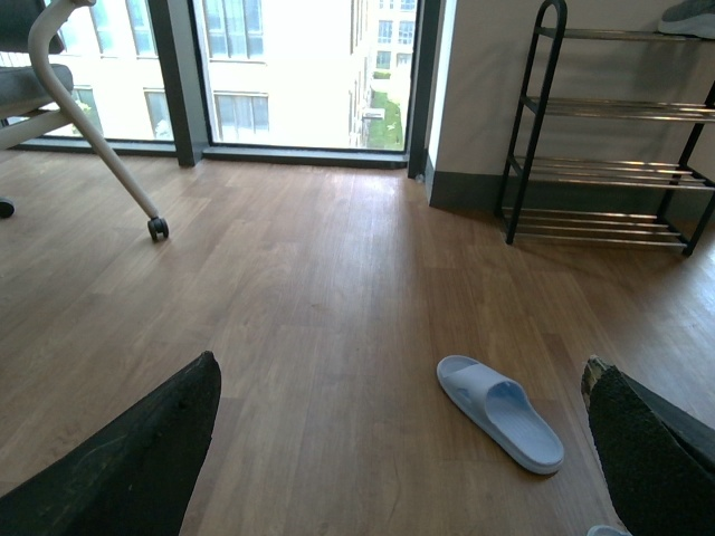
Q1. What is the depth value of the spot at pixel (696, 149)? Round it.
A1. about 122cm

Q2. What is the depth value of the spot at pixel (18, 474)? Round it.
A2. about 61cm

Q3. What is the depth value of the spot at pixel (232, 400)? Round it.
A3. about 72cm

Q4. What is the depth value of the spot at pixel (318, 422)? Round it.
A4. about 69cm

Q5. What is the depth value of the spot at pixel (206, 312)? Round it.
A5. about 92cm

